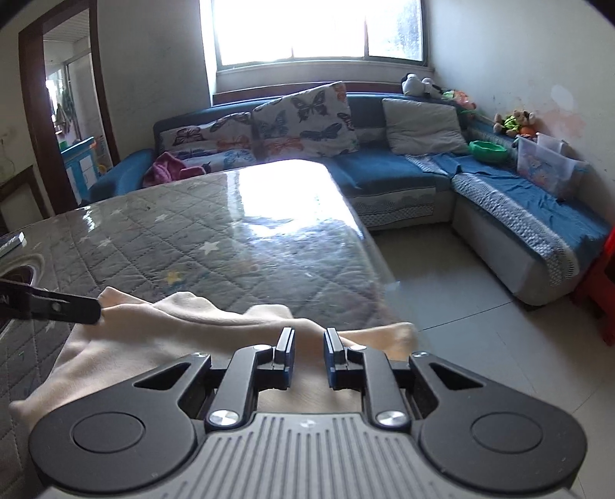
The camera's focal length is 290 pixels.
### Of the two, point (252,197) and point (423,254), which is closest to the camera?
point (252,197)

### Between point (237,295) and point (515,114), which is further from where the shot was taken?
point (515,114)

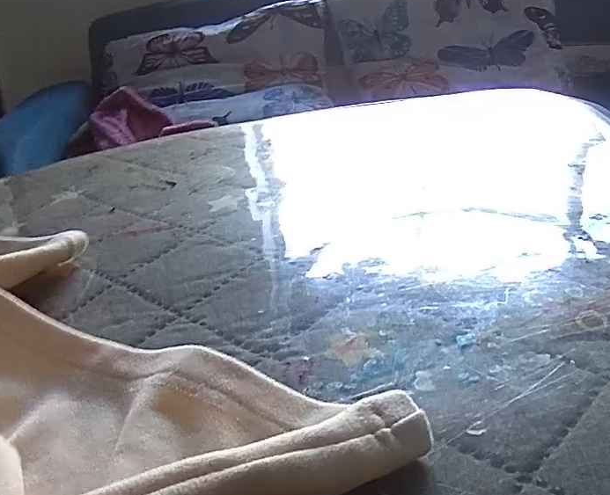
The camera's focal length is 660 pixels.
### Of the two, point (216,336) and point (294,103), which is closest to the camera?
point (216,336)

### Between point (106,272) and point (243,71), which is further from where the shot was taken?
point (243,71)

